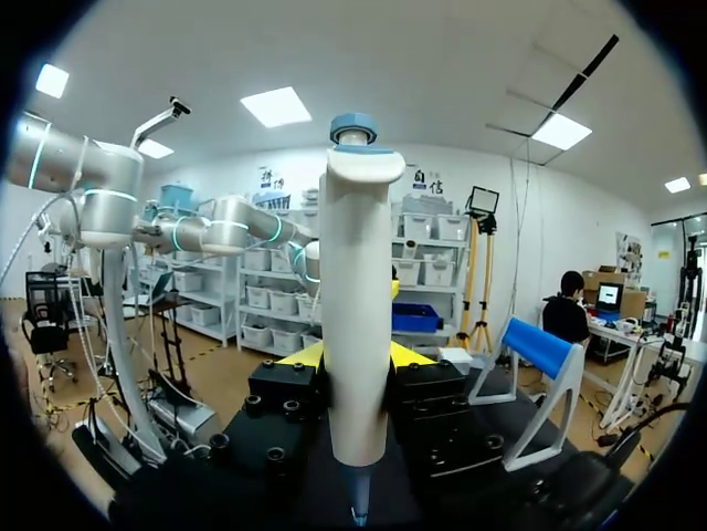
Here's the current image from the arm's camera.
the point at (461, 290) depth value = 199 cm.
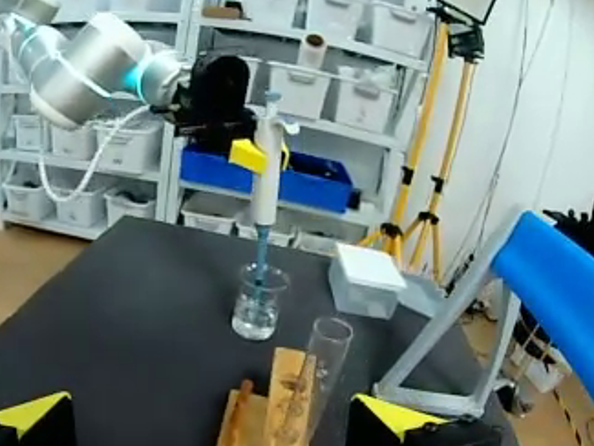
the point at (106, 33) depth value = 42 cm.
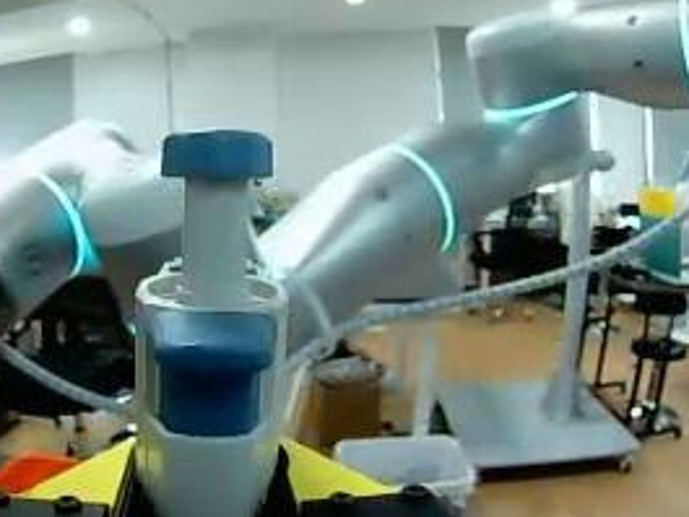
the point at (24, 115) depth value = 507 cm.
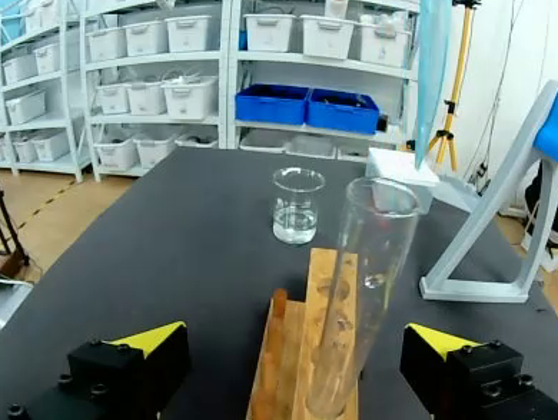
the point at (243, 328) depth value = 27 cm.
